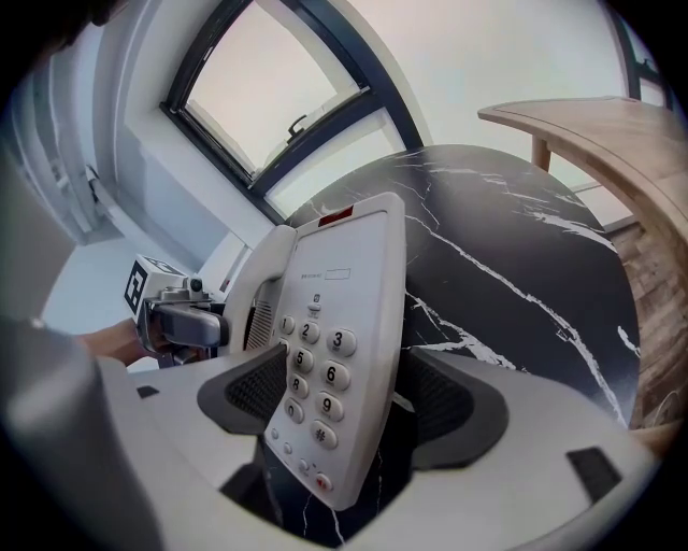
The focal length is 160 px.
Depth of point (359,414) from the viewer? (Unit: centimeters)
6.0 cm.

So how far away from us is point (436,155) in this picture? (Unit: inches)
9.4 in.

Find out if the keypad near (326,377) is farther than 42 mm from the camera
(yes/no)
Yes.

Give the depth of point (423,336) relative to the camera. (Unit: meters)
0.105 m.

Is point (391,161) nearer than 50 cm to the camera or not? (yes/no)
Yes.

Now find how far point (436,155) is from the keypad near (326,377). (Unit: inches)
14.4 in.

